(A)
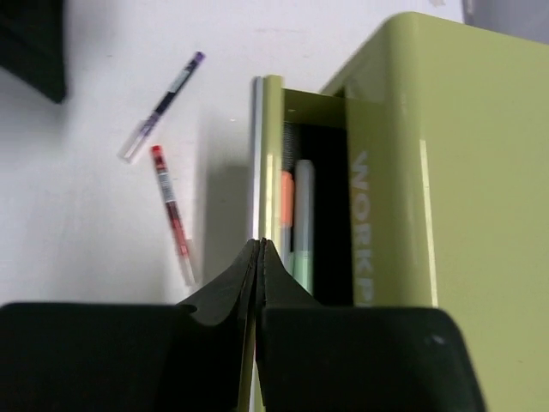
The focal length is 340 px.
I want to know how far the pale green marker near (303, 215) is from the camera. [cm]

about 26.2 centimetres

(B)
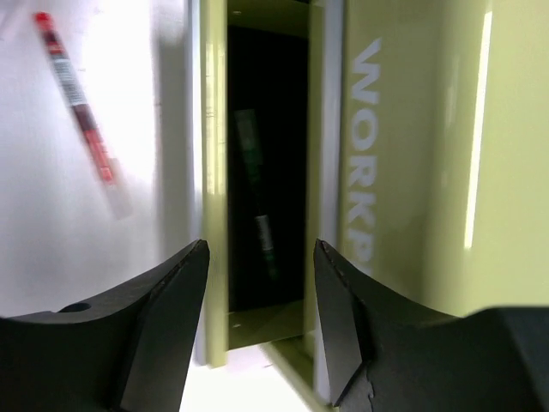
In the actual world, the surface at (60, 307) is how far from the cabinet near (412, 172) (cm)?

about 25.7 centimetres

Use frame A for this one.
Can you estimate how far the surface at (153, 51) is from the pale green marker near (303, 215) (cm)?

about 24.5 centimetres

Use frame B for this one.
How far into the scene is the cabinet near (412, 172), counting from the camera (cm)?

about 12.6 centimetres

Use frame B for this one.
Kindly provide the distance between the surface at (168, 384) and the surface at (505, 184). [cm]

about 13.1 centimetres

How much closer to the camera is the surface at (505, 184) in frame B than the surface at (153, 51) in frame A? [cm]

23.1 centimetres

